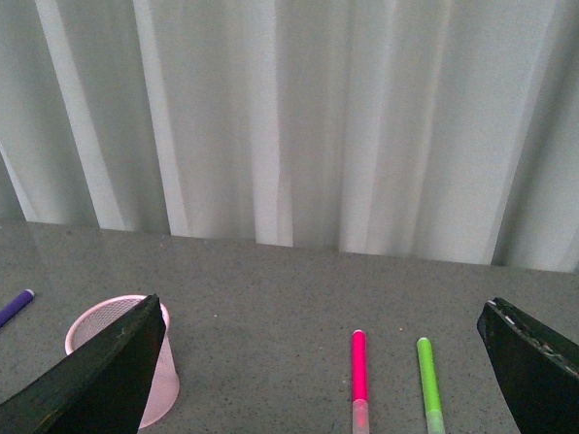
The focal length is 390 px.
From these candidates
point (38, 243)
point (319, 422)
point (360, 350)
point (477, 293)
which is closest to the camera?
point (319, 422)

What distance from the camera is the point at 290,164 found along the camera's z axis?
23.43 inches

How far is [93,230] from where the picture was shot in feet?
2.324

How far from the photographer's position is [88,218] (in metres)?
0.751

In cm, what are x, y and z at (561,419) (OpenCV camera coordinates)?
(5.2, 3.9, 7.4)

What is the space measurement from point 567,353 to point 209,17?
0.570 metres

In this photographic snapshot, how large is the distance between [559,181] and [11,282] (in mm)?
818

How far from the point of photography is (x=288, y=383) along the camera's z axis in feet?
1.368

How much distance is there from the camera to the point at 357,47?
51.8cm

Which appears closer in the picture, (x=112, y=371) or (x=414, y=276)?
(x=112, y=371)

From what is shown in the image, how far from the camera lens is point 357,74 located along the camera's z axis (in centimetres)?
53.1

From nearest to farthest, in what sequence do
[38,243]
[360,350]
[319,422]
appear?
1. [319,422]
2. [360,350]
3. [38,243]

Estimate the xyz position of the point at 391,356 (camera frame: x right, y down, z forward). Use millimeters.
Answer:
(118, 163, 448)

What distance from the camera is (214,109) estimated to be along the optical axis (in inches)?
23.41

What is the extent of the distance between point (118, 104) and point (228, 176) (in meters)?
0.210

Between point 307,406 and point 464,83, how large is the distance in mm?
447

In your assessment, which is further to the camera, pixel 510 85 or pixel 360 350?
pixel 510 85

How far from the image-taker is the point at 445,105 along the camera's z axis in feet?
1.776

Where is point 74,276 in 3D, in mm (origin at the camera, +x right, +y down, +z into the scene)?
(-332, 92, 587)

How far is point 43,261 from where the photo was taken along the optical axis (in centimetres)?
62.1

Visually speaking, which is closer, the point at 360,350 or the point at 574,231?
the point at 360,350

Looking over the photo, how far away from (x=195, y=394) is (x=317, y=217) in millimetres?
364

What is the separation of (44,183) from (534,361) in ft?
2.623
